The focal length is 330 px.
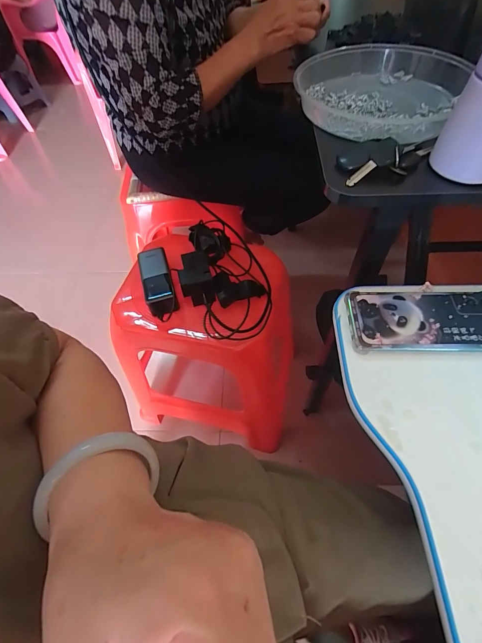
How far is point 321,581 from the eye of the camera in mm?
346

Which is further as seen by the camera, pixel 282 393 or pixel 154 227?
pixel 282 393

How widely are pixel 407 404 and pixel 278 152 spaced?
602 millimetres

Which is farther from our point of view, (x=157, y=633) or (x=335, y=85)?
(x=335, y=85)

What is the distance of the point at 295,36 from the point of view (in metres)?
0.533

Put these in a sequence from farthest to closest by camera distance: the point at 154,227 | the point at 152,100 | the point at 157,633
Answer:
1. the point at 154,227
2. the point at 152,100
3. the point at 157,633

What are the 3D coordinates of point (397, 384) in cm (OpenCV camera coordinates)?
(15.6, 6.0, 33.6)

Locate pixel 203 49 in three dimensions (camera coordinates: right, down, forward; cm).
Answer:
(-7.1, -51.8, 58.7)

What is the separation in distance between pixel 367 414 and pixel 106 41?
642mm

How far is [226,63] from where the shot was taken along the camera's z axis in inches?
20.75

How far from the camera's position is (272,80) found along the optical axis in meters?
1.029

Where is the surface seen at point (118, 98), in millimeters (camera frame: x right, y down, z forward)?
(-245, -446, 624)

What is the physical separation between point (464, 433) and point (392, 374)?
0.076 meters

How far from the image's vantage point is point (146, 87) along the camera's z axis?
1.663ft

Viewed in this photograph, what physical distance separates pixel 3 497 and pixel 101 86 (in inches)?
28.27

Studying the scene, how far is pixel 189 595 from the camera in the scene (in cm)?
11.2

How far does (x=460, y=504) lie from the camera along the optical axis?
28.5 cm

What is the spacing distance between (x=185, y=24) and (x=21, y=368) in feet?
2.104

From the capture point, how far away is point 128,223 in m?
0.870

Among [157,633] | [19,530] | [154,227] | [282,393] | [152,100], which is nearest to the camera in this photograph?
[157,633]

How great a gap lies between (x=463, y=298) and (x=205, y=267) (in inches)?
15.63

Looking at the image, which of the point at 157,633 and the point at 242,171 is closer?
the point at 157,633

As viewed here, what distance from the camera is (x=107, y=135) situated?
170.0 centimetres
